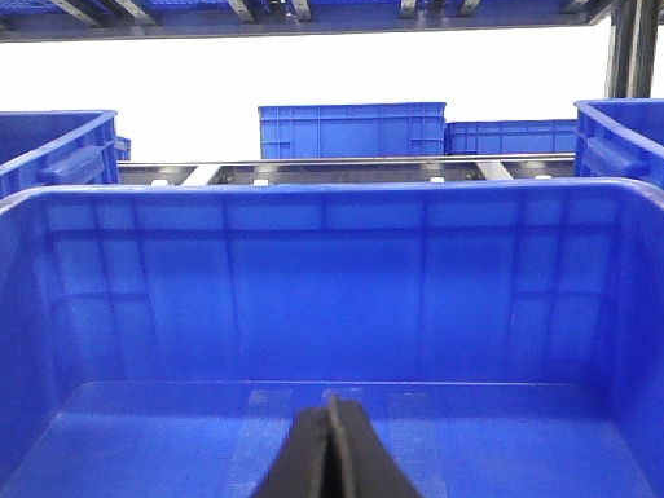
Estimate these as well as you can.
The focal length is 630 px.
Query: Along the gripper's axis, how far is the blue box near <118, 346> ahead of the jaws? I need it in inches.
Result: 13.3 inches.
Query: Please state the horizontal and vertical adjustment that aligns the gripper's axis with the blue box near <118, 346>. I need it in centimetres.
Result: 15.3 centimetres left and 14.5 centimetres down.
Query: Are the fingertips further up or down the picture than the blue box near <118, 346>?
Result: Down.
